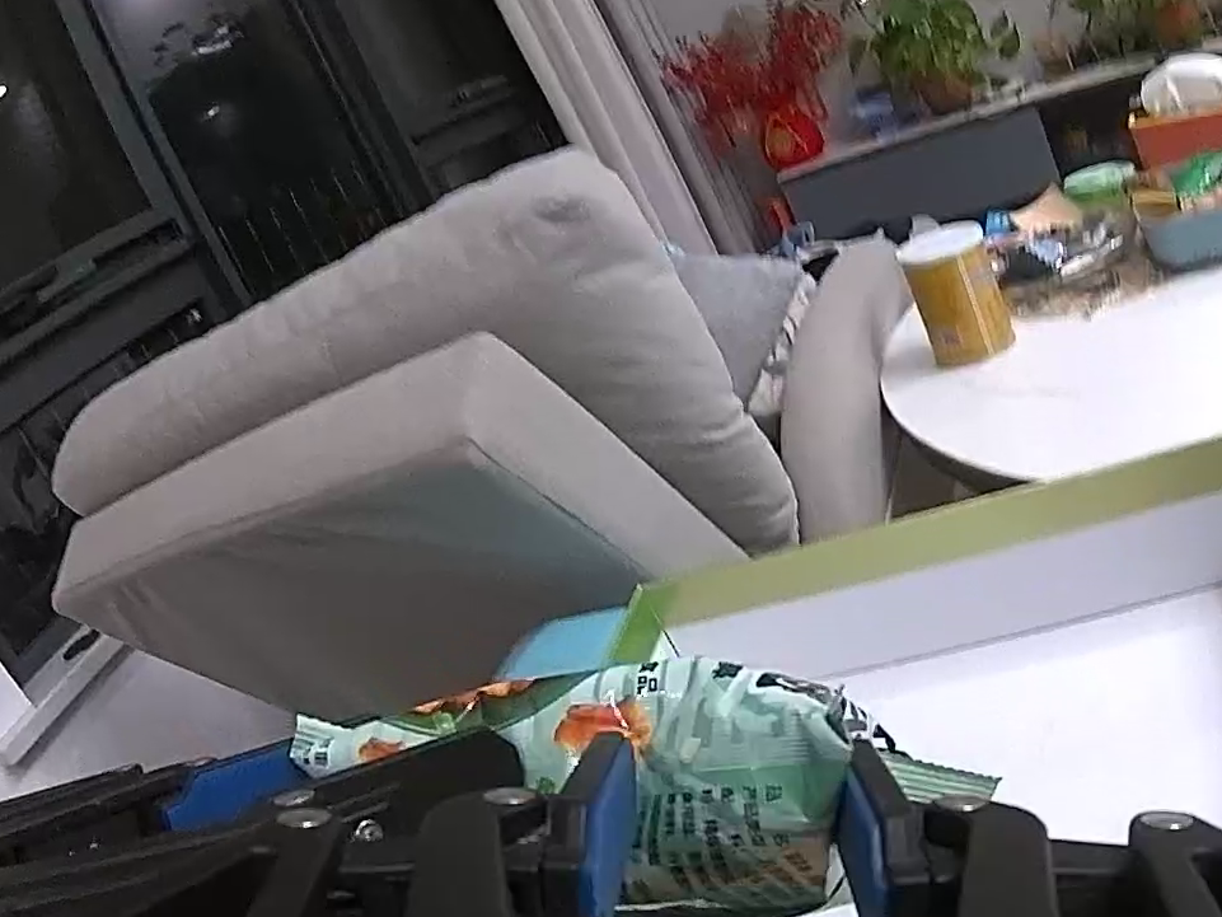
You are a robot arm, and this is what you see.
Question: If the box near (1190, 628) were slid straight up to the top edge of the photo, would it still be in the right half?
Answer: yes

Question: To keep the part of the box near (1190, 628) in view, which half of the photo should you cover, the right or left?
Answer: left

